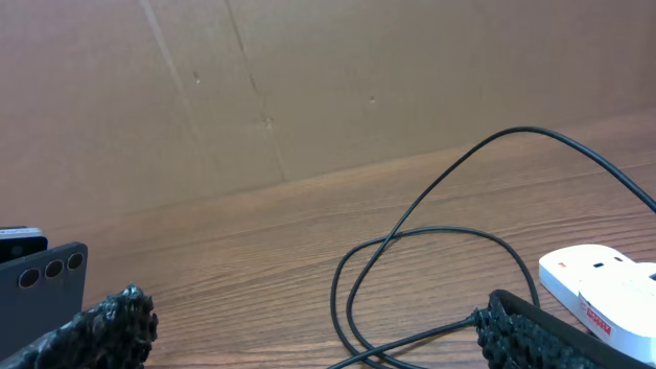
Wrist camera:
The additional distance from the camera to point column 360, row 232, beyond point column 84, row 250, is 17 cm.
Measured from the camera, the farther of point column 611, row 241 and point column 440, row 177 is point column 440, row 177.
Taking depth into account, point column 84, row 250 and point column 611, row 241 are 47 cm apart.
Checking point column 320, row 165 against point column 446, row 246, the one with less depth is point column 446, row 246.
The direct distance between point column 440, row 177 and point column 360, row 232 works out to 16 cm.
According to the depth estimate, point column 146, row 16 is 56 cm from the camera.
